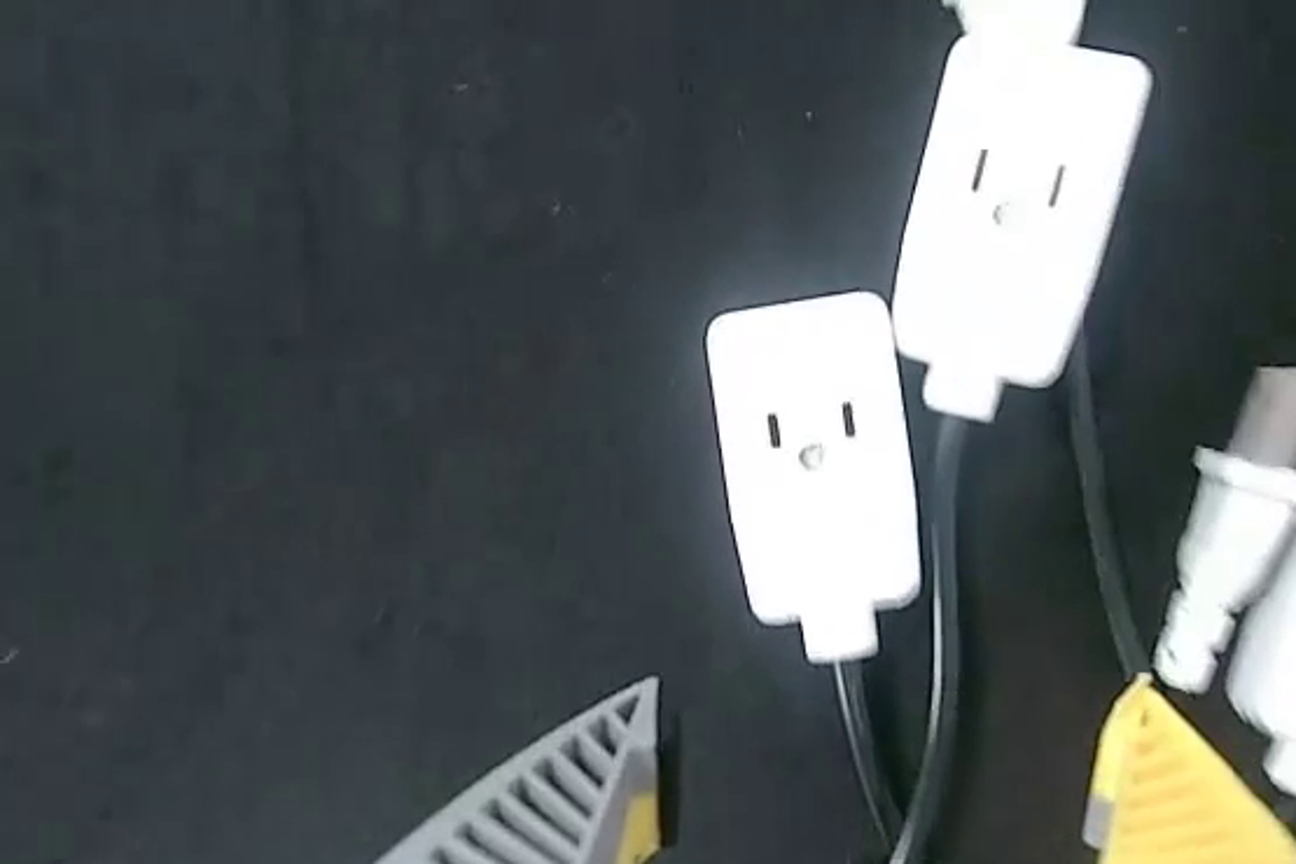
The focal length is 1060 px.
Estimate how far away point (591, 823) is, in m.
0.10
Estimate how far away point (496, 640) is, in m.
0.19
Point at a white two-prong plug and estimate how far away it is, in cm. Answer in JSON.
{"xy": [806, 391], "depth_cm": 16.9}
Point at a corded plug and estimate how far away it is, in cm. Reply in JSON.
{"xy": [1035, 122], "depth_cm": 16.1}
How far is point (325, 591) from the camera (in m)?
0.20
